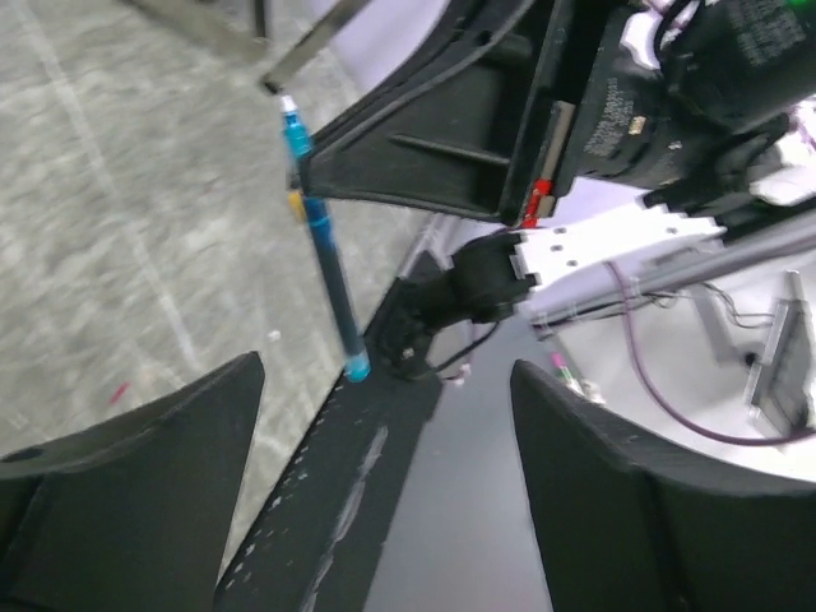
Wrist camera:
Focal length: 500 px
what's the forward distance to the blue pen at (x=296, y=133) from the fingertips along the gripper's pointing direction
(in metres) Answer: 0.066 m.
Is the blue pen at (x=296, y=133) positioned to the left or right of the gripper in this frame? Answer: Left.
